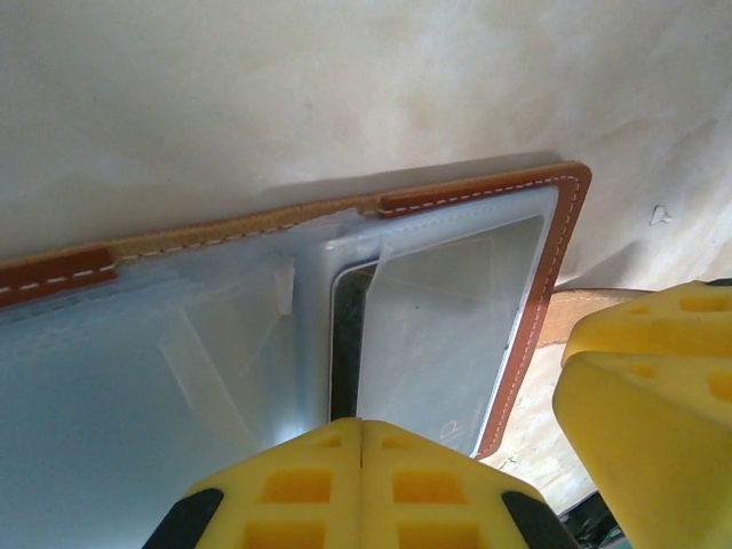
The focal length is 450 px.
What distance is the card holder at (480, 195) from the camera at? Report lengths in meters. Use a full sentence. The range from the camera to the card holder at (480, 195) is 0.091 m.
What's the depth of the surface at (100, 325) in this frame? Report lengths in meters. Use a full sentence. Seen from the camera, the surface at (100, 325) lies at a depth of 0.065 m.
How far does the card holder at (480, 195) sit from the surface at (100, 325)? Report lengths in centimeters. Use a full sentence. The straight-line distance between the surface at (100, 325) and the card holder at (480, 195) is 7.2 cm.
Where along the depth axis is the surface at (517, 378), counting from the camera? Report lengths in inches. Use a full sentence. Along the camera's viewing axis, the surface at (517, 378) is 5.6 in out.
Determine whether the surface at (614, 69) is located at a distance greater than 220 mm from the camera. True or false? false
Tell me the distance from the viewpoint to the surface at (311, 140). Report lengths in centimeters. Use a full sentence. The surface at (311, 140) is at a depth of 7.0 cm.
